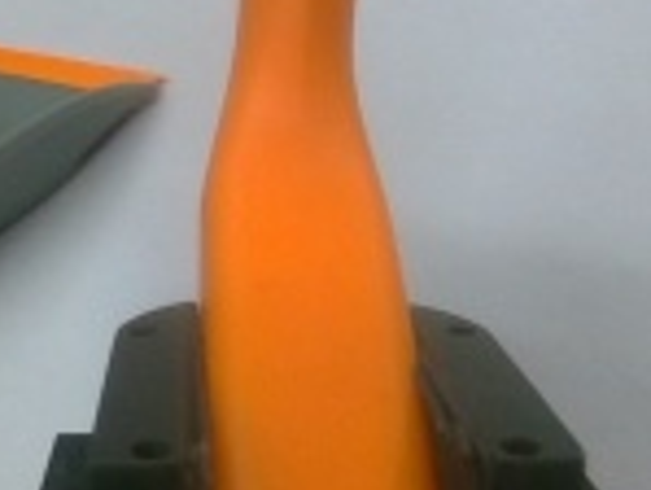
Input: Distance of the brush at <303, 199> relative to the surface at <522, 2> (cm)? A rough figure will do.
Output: Around 18 centimetres
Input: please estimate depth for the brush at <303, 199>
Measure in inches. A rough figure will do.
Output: Around 3 inches
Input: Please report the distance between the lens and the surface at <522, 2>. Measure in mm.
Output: Around 249 millimetres
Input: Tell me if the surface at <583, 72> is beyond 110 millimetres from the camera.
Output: Yes
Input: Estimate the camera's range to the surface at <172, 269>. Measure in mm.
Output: Around 204 millimetres
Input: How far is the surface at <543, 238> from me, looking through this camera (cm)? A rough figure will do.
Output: Around 19 centimetres
